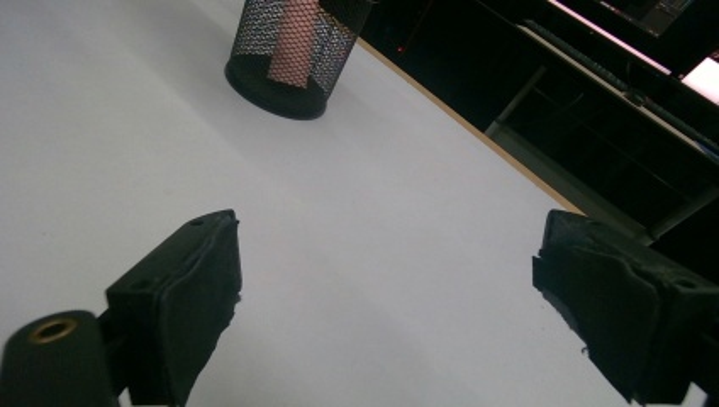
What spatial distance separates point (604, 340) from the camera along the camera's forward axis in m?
0.07

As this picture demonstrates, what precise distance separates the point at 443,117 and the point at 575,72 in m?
0.79

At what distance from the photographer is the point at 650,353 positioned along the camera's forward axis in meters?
0.06

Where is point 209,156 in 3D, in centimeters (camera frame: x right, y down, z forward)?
(-8.3, -2.6, 20.5)

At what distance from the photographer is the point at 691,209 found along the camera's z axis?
1.36m

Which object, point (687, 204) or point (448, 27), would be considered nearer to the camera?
point (687, 204)

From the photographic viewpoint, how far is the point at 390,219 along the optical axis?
242 millimetres

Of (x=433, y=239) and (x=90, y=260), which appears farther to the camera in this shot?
(x=433, y=239)

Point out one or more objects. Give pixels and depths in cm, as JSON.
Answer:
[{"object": "cup", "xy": [289, 51], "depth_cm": 24.5}]

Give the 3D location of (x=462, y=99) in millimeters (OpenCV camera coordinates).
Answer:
(478, -481, 1702)

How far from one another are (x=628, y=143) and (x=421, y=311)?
1678 millimetres

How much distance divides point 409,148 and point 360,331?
203 mm

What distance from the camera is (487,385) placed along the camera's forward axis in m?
0.18

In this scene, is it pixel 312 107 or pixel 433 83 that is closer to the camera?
pixel 312 107

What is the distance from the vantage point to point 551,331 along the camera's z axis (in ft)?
0.78

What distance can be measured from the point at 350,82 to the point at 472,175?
0.513 ft

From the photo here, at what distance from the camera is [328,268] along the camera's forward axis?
187 mm

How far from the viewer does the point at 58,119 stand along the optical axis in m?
0.17
